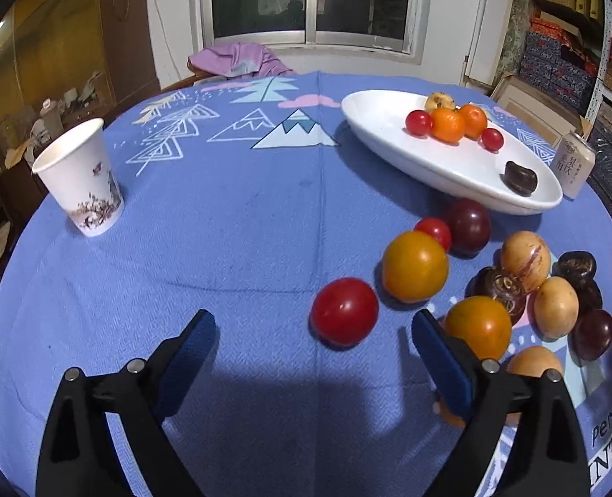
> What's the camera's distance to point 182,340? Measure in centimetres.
8.2cm
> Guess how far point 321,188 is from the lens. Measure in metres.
0.198m
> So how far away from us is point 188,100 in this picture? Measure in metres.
0.357m
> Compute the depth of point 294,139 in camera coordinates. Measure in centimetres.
25.3cm
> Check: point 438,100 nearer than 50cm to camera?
Yep
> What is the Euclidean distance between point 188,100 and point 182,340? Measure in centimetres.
42.8cm
